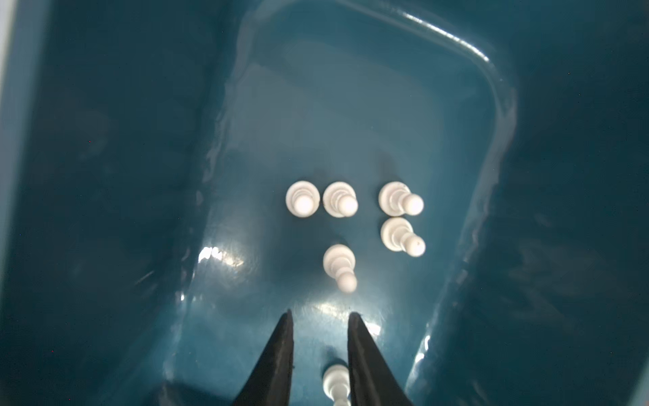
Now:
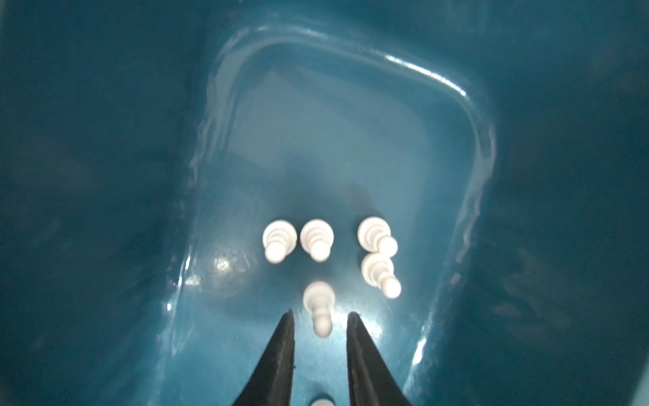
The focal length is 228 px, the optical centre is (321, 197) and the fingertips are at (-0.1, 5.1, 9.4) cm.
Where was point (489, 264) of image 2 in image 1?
[503, 238]
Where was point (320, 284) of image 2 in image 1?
[340, 247]
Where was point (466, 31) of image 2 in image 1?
out of view
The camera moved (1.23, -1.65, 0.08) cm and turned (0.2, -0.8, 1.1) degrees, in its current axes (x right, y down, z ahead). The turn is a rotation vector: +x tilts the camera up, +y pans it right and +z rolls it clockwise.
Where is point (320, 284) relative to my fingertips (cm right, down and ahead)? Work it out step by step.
In image 1: (340, 247)
Lens distortion: small
Corrected for the turn = (340, 247) rotated by (-0.2, 0.8, -1.1) degrees = (344, 247)
Disparity in y = 247 − 284 = -37 px
Pixels from centre = 247 − 197 = 50 px
Depth = (focal length × move down − pixels from centre × move ahead) / disparity = (228 × (-1.65) − 50 × 0.08) / (-37) = (-376.2 − 4) / (-37) = -380.2 / (-37) = 10.3 cm
Right of the camera ≈ -0.1 cm
Down from the camera ≈ 3.7 cm
From the fingertips = (right, down, depth) − fingertips = (-0.1, 3.7, 10.3) − (-0.1, 5.1, 9.4) = (0.0, -1.4, 0.9) cm
Between the fingers? maybe
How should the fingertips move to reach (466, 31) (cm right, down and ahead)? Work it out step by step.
In image 1: out of view, so can't triangulate
Estimated depth ≈ 8.5 cm
Right of the camera ≈ 5.4 cm
Down from the camera ≈ -5.8 cm
From the fingertips = (right, down, depth) − fingertips = (5.4, -5.8, 8.5) − (-0.1, 5.1, 9.4) = (5.5, -10.9, -0.9) cm
Between the fingers? no
